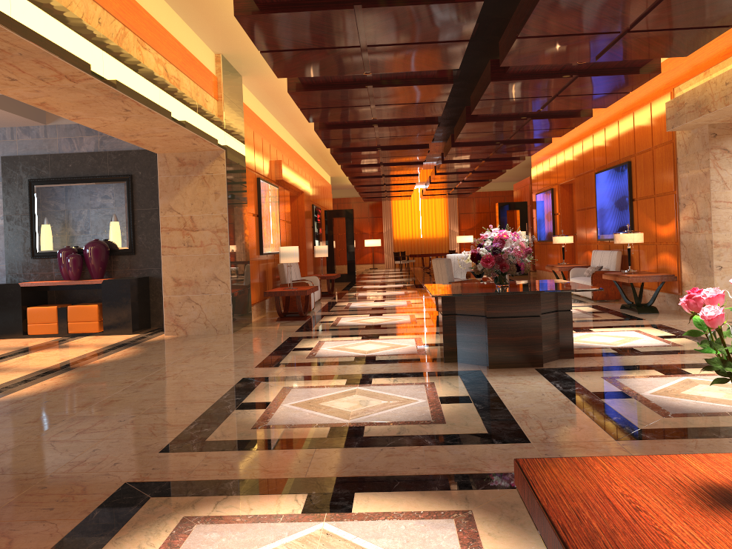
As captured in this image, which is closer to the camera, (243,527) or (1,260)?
(243,527)

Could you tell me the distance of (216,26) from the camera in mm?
8448

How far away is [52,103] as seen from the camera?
6295 millimetres

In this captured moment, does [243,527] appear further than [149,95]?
No

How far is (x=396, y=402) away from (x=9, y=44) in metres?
3.82

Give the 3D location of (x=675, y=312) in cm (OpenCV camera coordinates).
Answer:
(481, 58, 1026)

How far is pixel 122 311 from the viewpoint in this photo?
33.4 ft

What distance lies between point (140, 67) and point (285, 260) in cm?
511

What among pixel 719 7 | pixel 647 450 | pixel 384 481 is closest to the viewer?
pixel 384 481

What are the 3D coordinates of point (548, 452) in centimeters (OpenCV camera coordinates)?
(105, 102, 384)

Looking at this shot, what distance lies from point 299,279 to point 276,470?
11019 mm

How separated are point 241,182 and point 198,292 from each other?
201cm

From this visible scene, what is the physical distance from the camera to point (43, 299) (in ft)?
35.7

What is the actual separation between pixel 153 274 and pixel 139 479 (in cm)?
770

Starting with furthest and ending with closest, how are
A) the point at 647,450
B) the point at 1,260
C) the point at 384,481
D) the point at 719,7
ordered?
the point at 1,260
the point at 719,7
the point at 647,450
the point at 384,481

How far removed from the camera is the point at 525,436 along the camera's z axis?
13.6ft

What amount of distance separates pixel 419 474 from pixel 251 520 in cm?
96

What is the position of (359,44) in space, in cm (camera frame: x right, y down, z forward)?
(-6, -234, 660)

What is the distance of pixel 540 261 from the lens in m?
19.9

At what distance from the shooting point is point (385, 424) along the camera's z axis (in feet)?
15.0

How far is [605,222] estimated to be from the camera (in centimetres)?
1344

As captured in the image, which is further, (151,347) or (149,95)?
(151,347)

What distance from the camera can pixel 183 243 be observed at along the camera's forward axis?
9.81 m
